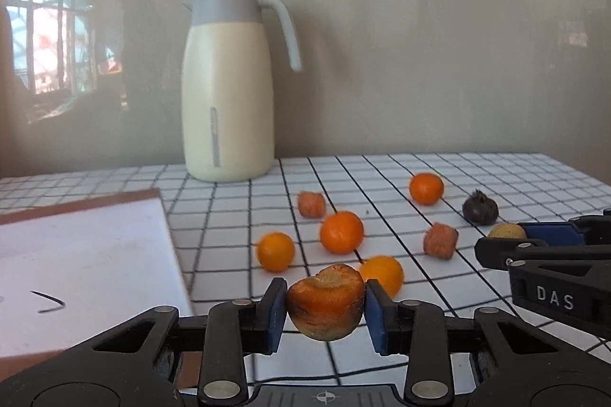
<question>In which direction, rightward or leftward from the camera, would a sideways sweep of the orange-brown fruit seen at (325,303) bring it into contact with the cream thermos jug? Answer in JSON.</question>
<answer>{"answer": "leftward"}</answer>
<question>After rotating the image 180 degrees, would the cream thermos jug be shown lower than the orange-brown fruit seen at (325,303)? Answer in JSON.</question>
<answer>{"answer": "yes"}</answer>
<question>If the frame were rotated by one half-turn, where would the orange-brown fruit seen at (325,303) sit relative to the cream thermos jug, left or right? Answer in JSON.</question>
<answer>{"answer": "left"}</answer>
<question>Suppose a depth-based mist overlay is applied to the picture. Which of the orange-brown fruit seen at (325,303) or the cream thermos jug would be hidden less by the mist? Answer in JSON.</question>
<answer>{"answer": "the orange-brown fruit"}</answer>
